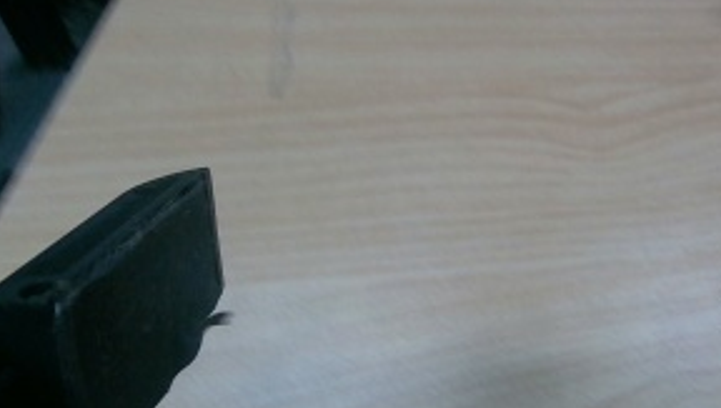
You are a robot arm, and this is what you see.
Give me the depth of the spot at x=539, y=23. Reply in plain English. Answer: The estimated depth of the spot at x=539, y=23 from the camera is 25.3 centimetres.
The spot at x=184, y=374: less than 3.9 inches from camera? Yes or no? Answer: No
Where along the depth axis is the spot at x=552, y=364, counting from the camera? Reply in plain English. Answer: Relative to the camera, the spot at x=552, y=364 sits at a depth of 13.3 centimetres.
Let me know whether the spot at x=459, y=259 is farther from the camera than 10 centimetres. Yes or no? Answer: Yes
